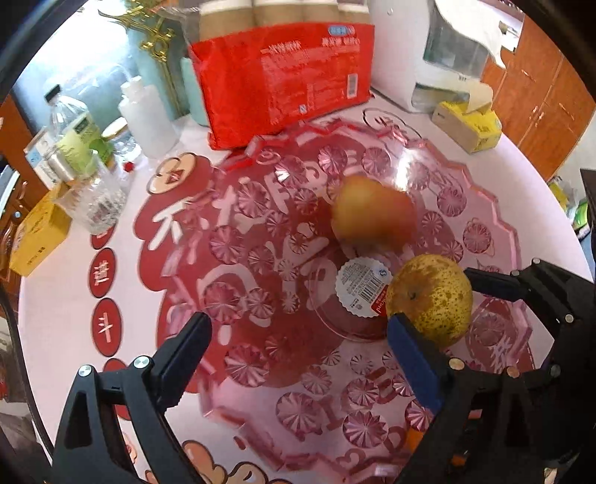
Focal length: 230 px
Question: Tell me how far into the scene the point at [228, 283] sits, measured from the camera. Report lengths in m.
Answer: 0.151 meters

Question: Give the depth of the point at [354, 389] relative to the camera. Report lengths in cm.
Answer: 15.3 centimeters

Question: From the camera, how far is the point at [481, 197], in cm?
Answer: 15.8 centimeters

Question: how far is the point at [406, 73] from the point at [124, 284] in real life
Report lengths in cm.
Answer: 49.0 centimeters

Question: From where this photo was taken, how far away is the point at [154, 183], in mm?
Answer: 252 millimeters

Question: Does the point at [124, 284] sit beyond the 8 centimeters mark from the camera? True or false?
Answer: true

